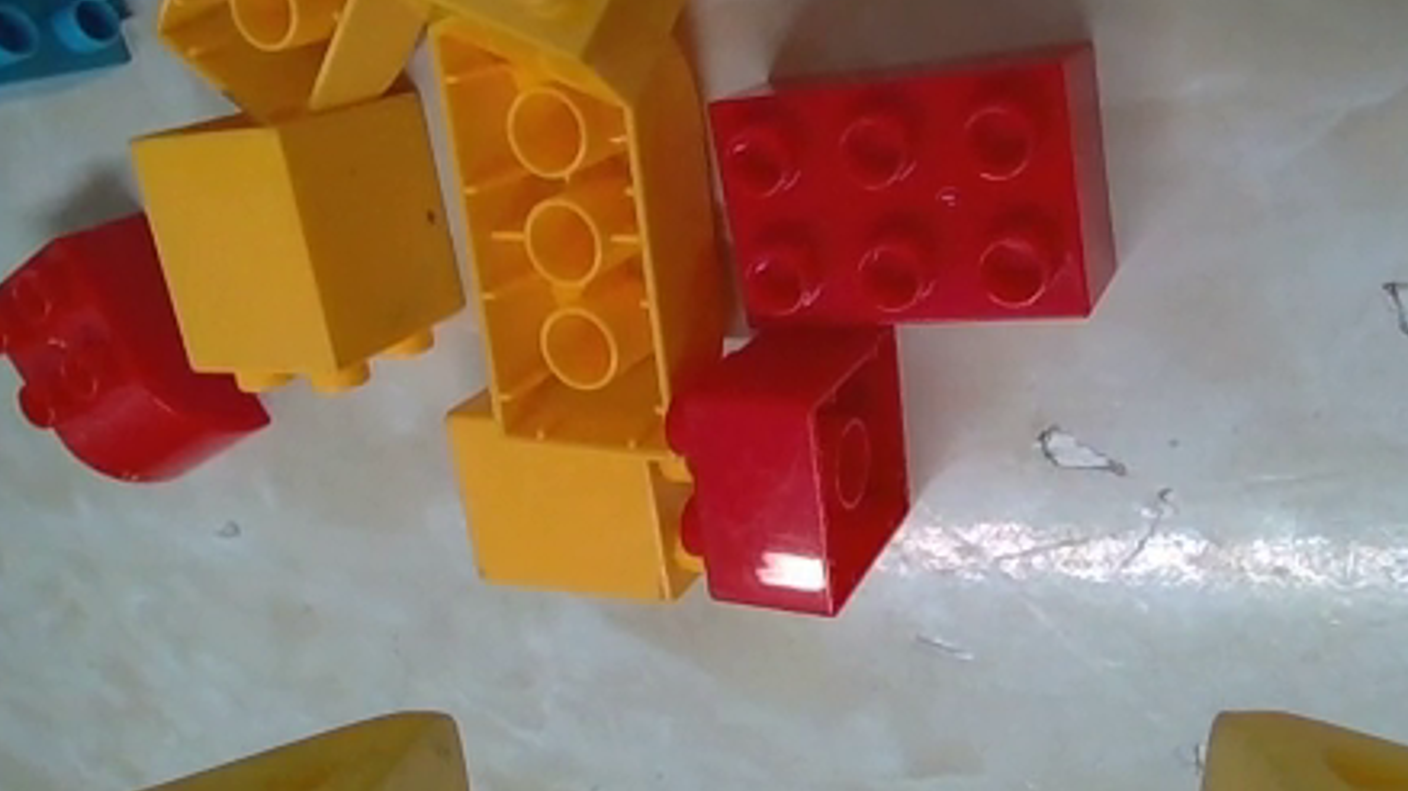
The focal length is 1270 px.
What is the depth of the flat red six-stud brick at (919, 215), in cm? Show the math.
Physical size ≈ 3.2 cm
Edge pixels: (901, 76), (933, 322)
Size in pixels = √((933 - 901)² + (322 - 76)²) = 248 px
Distance from the camera = focal length × physical size / size in pixels = 1270 × 3.2 / 248 = 16.4 cm
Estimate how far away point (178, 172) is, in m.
0.19
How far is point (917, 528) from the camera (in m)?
0.20
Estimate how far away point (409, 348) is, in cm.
20.9
